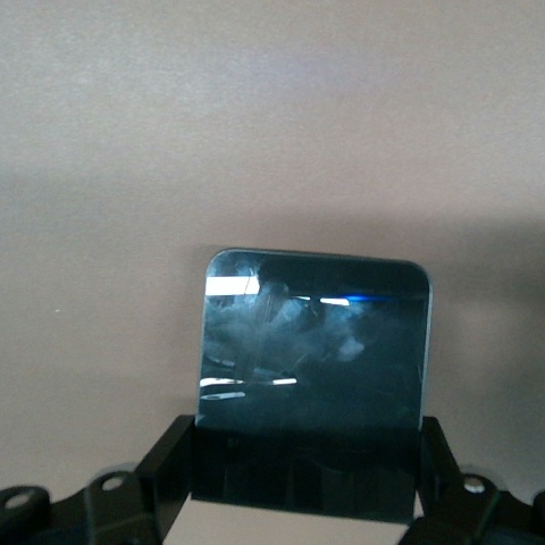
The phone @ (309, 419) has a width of 7.0 centimeters.
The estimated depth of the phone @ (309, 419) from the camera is 13.9 centimeters.
